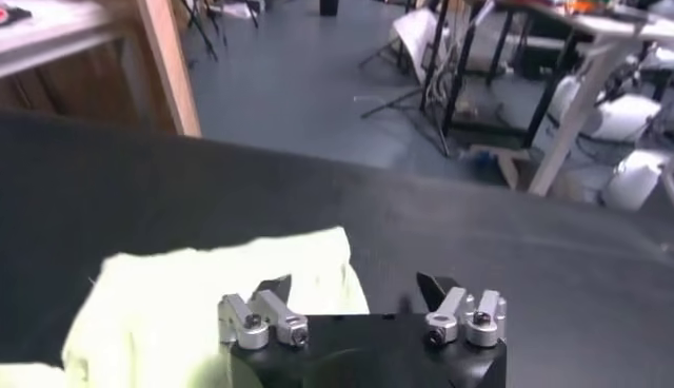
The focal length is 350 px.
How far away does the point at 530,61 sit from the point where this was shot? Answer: Close to 315.4 cm.
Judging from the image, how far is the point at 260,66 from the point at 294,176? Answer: About 284.1 cm, straight-line.
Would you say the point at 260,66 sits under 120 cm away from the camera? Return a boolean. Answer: False
